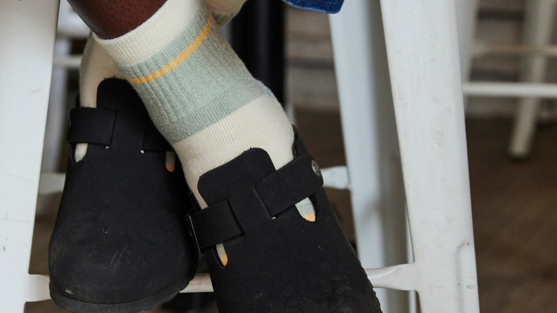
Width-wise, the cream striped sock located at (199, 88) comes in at 8 cm.
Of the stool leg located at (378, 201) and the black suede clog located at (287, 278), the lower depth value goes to the black suede clog.
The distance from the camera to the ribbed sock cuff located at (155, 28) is 90 cm.
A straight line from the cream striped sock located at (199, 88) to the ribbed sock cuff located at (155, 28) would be 6 cm long.
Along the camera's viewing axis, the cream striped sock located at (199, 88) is 92 cm out.
